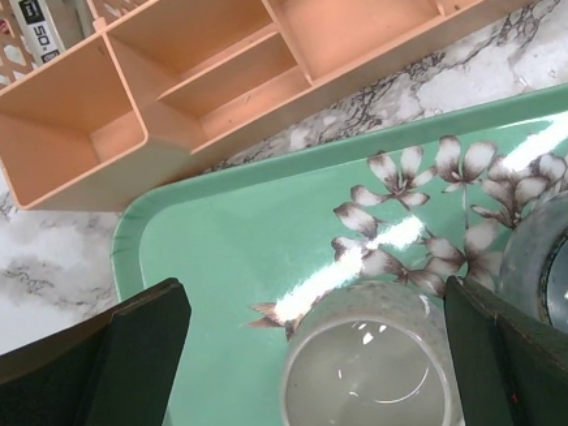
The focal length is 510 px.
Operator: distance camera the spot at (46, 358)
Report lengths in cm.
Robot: 9.0
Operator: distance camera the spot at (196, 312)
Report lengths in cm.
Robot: 34.4
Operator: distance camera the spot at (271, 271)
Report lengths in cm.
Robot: 32.8
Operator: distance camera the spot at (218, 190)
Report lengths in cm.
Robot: 33.9
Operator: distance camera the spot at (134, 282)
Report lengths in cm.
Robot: 35.2
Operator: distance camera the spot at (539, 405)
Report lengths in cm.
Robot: 7.6
